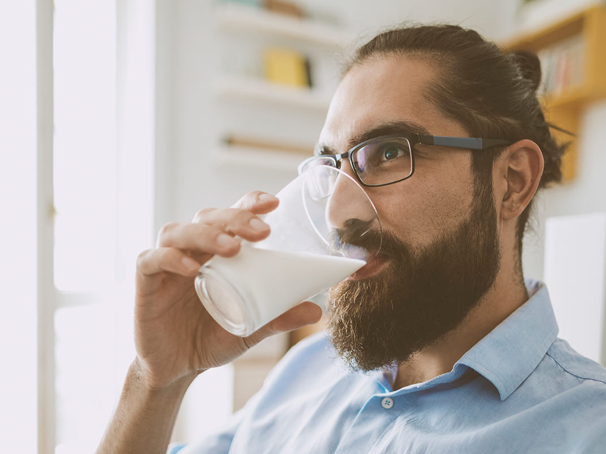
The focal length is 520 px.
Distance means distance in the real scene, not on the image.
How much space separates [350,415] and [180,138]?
6.33 ft

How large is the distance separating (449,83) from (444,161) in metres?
0.18

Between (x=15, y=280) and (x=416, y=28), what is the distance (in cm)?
159

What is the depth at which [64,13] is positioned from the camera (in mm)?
2212

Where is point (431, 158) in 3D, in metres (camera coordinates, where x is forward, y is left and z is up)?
(1.00, -0.25, 0.13)

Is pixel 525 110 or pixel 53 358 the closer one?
pixel 525 110

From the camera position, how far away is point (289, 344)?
2513 millimetres

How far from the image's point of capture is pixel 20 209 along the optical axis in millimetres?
1892

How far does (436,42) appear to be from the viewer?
1.14 meters

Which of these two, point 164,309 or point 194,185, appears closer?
point 164,309

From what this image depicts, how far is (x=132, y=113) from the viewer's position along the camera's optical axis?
2.53 metres

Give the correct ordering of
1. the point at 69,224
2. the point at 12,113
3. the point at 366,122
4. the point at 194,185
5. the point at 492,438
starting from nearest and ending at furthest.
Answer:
the point at 492,438
the point at 366,122
the point at 12,113
the point at 69,224
the point at 194,185

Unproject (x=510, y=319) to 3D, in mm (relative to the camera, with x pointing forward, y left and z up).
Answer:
(967, -381, -171)

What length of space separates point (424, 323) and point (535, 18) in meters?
2.61

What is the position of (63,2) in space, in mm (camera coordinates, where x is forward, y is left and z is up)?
(2206, 1019, 955)

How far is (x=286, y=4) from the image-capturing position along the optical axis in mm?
2792

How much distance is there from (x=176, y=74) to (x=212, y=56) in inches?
8.7

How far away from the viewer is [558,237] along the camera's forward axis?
63.3 inches

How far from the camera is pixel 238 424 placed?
1224mm

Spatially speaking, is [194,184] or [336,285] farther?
[194,184]

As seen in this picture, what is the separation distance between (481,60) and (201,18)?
1897mm

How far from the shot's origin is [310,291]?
28.0 inches

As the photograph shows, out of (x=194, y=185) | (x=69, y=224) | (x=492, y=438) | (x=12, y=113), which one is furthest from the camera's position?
(x=194, y=185)
